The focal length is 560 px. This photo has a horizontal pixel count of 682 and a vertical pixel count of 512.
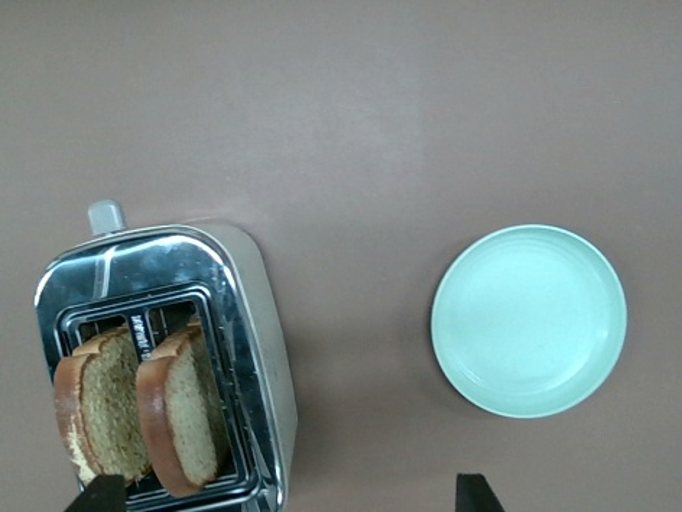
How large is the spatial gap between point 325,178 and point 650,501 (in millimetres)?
498

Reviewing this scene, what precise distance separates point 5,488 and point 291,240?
0.412 m

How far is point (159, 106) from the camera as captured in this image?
1.848 ft

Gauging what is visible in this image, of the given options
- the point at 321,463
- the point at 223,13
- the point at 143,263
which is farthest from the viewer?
the point at 321,463

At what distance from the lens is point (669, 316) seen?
1.947 ft

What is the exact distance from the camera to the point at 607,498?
60.7 cm

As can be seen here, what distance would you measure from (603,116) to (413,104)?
0.633 feet

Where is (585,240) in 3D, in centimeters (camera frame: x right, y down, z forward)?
(24.5, -1.5, 56.4)

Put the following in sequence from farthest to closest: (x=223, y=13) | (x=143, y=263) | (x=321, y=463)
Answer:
(x=321, y=463) → (x=223, y=13) → (x=143, y=263)

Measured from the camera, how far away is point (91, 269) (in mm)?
391

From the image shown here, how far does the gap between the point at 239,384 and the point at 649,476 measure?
0.481m

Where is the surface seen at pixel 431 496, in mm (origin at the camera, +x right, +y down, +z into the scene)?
(98, 262, 602)

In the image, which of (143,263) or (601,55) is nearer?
(143,263)

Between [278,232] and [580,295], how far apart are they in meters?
0.319

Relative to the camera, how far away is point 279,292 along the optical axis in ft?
1.906

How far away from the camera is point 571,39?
1.867 ft

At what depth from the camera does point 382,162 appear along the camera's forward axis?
0.573 metres

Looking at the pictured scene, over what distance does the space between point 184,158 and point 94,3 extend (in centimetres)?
17.4

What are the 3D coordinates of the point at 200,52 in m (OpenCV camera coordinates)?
(-0.141, -0.203, 0.560)

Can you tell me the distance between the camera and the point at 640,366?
59.7 centimetres

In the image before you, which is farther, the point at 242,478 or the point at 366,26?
the point at 366,26

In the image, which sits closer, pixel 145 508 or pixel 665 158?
pixel 145 508

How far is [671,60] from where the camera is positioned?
1.881ft
